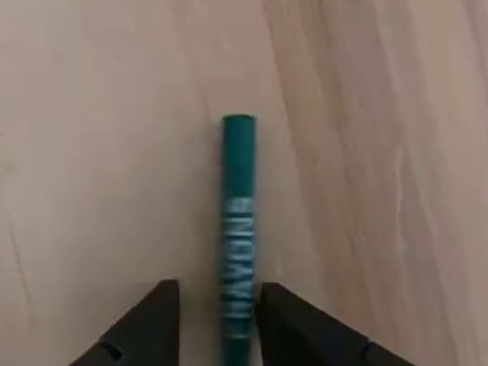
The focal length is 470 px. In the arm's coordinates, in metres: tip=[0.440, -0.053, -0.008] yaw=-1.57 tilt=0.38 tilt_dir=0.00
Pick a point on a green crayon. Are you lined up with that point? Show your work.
Green crayon: at (235, 247)
Going straight down, the gripper lands at: (223, 299)
Error right in the picture ≈ 0.001 m
Error up in the picture ≈ 0.013 m
Picture right, in the arm's axes = (cos(yaw), sin(yaw)) = (cos(-1.57), sin(-1.57)) = (0.001, -1.000)
Picture up, in the arm's axes = (-sin(yaw), cos(yaw)) = (1.000, 0.001)
Move = error right × picture right + error up × picture up = 0.001 × (0.001, -1.000) + 0.013 × (1.000, 0.001) = (0.013, -0.001) m
New position = tip + move = (0.440, -0.053) + (0.013, -0.001) = (0.453, -0.054) m
Length of the move = √(0.013² + (-0.001)²) = 0.013 m
Lined up (within 0.02 m)? 0.013 < 0.02, so yes
